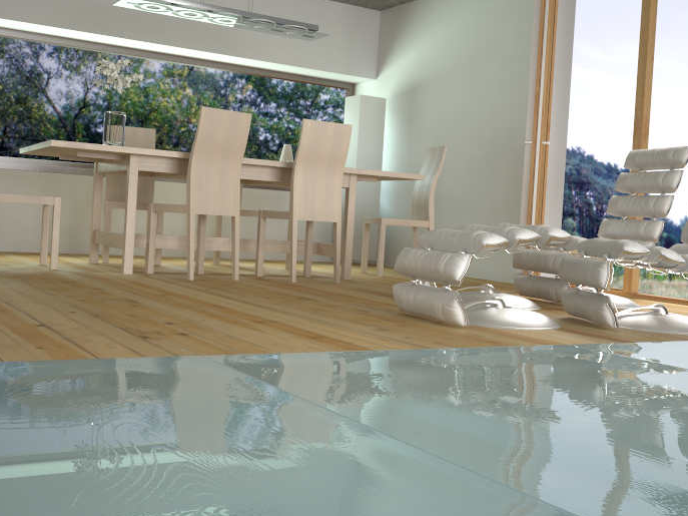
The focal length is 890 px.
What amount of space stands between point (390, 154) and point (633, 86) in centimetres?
1485

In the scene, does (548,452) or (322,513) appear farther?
(548,452)

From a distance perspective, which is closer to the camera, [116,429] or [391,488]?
[391,488]

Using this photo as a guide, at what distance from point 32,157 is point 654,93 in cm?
493

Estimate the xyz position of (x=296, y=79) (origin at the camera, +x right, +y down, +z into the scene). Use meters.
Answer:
(-0.46, -1.73, 8.59)

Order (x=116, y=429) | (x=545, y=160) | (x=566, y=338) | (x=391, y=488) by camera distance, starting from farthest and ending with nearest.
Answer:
(x=545, y=160)
(x=566, y=338)
(x=116, y=429)
(x=391, y=488)

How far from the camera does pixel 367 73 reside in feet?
28.0

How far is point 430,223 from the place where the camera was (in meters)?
6.73

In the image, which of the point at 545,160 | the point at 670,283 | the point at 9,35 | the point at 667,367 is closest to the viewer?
the point at 667,367

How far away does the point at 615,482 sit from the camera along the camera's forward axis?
1.47 metres

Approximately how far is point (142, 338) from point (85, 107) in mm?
5297

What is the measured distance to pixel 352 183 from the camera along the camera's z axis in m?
6.04

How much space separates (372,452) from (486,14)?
6.17 m

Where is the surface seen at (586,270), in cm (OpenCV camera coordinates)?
(107, 5, 391)

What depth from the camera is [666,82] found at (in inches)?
228

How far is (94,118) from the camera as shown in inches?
302

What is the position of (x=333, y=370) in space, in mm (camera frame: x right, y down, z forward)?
(-26, 303, 2407)

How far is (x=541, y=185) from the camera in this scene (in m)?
6.72

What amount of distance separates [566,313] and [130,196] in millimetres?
2636

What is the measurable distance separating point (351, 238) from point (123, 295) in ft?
7.36

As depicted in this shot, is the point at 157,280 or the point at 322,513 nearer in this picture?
the point at 322,513

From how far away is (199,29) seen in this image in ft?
25.1

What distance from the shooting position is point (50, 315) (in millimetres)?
3232
